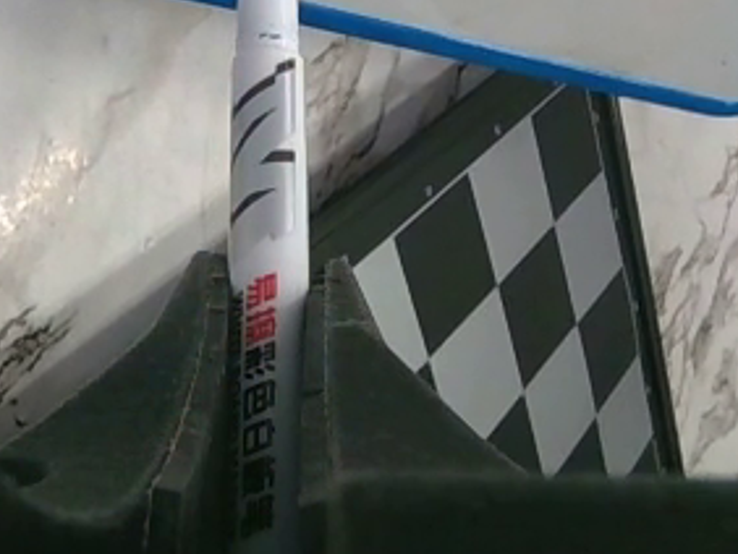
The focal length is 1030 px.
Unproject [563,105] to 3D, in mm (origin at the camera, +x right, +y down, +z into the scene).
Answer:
(58, -52, 307)

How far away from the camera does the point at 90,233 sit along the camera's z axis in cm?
20.3

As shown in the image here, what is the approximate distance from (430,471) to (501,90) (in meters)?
0.223

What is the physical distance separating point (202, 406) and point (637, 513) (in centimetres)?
5.8

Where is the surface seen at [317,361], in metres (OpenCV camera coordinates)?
(-0.005, 0.008, 0.098)

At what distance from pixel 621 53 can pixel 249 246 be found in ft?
0.400

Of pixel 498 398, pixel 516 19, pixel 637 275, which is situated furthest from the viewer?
pixel 637 275

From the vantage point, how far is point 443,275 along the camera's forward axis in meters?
0.265

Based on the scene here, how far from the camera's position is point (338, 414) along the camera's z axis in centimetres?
8.6

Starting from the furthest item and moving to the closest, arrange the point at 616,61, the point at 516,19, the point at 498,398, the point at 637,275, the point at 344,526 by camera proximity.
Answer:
1. the point at 637,275
2. the point at 498,398
3. the point at 616,61
4. the point at 516,19
5. the point at 344,526

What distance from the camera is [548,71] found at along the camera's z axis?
0.699 feet

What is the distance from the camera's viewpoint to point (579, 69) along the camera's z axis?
21.6 centimetres

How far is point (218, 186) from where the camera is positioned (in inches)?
9.00

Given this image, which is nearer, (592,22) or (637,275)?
(592,22)

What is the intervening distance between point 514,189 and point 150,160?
0.115 meters

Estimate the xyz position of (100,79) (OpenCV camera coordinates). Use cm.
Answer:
(-5.4, -3.9, 20.0)

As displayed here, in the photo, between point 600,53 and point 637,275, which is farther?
point 637,275

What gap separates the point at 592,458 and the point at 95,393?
0.272 metres

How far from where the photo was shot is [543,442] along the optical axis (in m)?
0.315

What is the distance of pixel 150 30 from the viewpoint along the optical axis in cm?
20.8

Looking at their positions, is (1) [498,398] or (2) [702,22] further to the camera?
(1) [498,398]

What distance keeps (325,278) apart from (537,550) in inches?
3.69

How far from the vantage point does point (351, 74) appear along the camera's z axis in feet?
0.856
